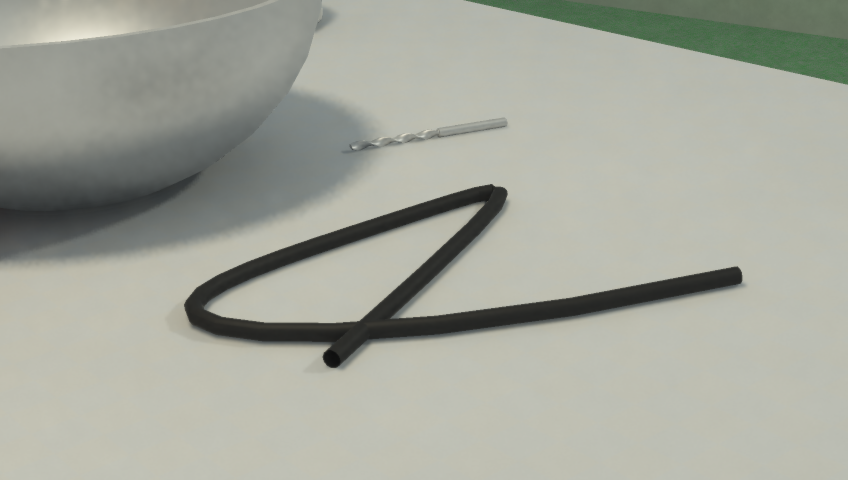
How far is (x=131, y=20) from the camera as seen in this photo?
0.57 m

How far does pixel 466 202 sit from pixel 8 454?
185 millimetres

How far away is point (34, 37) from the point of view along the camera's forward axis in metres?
0.56

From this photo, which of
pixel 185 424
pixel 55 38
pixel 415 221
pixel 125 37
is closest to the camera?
pixel 185 424

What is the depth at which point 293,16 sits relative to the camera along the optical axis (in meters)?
0.46

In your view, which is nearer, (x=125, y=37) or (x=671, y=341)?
(x=671, y=341)

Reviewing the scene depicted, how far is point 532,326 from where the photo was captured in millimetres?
377

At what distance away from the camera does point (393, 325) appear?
37.1cm

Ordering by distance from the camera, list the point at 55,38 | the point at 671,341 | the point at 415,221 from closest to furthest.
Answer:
1. the point at 671,341
2. the point at 415,221
3. the point at 55,38

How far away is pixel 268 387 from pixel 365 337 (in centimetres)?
3.2

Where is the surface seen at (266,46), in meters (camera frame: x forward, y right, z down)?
(0.444, -0.050, -0.061)

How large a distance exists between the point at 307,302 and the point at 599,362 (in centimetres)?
8.8

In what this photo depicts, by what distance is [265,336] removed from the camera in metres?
0.37

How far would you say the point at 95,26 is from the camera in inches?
22.47

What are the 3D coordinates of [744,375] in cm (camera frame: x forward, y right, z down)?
(34.6, 7.9, 3.3)

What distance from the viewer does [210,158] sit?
46.8 cm

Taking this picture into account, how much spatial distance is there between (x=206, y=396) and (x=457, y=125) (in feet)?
0.70

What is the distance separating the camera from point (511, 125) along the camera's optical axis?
0.54 metres

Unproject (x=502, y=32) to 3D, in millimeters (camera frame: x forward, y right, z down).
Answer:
(679, 38, -100)

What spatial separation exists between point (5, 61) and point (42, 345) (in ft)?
0.28

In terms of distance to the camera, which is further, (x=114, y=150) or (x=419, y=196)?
(x=419, y=196)

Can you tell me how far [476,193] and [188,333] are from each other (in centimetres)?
12.1

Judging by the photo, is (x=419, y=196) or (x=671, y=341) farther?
(x=419, y=196)
